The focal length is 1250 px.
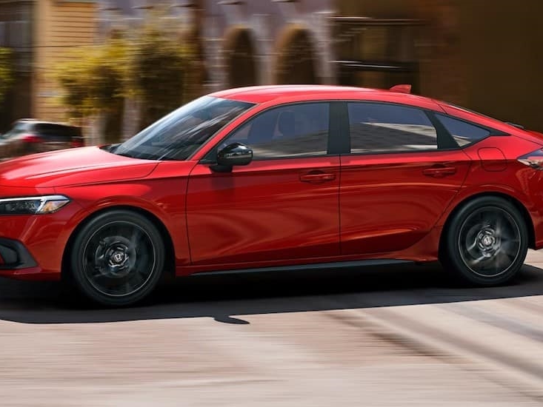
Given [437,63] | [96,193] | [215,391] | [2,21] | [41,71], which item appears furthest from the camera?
[2,21]

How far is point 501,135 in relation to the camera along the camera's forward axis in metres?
9.10

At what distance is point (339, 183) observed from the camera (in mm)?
8422

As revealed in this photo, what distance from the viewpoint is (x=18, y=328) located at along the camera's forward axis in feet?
24.3

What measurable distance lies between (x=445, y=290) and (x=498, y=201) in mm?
737

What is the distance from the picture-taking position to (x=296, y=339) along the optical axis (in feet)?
23.8

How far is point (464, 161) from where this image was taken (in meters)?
8.82

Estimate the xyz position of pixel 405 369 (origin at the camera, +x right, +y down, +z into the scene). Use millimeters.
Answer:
(704, 874, 6568)

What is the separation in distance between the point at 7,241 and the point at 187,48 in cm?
1710

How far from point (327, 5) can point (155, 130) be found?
17.2 m

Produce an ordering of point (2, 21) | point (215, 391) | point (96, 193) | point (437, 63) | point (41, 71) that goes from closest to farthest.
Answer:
point (215, 391) → point (96, 193) → point (437, 63) → point (41, 71) → point (2, 21)

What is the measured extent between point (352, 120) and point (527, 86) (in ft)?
49.3

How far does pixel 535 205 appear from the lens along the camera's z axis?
906cm

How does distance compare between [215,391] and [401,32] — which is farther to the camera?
[401,32]

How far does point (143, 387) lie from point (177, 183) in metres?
2.18

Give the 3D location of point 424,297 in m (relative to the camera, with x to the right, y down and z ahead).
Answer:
(1.06, 0.65, 8.70)

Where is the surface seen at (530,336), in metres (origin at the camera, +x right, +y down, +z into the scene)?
(1.54, 0.79, 7.46)

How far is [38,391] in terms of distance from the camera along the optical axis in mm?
5957

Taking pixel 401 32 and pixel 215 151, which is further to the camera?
pixel 401 32

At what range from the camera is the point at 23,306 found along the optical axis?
8.08m

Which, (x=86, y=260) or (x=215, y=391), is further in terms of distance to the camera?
(x=86, y=260)

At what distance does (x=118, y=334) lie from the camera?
7.29 m

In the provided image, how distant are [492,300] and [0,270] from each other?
10.9 ft
